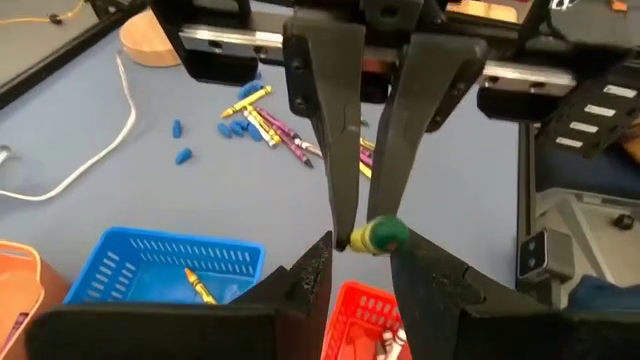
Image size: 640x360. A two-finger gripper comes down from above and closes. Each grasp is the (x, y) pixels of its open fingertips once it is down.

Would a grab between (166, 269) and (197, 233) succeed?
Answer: Yes

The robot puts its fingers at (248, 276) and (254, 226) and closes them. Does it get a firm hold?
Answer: No

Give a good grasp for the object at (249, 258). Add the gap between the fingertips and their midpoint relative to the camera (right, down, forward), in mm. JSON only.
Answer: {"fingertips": [[182, 281], [185, 226]], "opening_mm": 59, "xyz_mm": [-136, 68, 316]}

